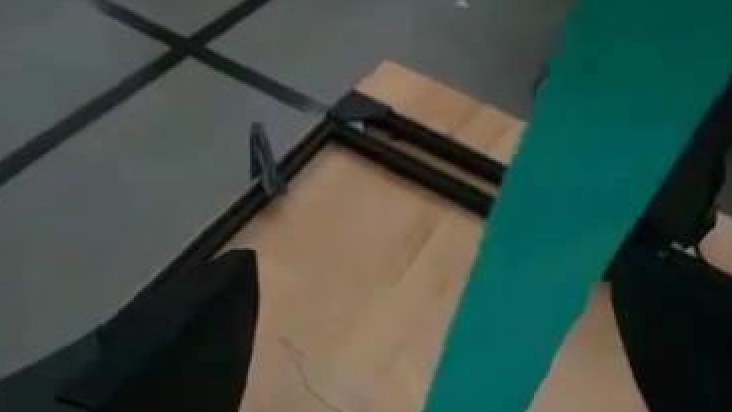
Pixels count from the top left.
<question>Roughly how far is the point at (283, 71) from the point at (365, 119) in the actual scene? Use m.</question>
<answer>1.38m</answer>
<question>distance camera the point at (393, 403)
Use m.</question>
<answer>0.58m</answer>
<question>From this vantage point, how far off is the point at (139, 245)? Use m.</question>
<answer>1.60m</answer>
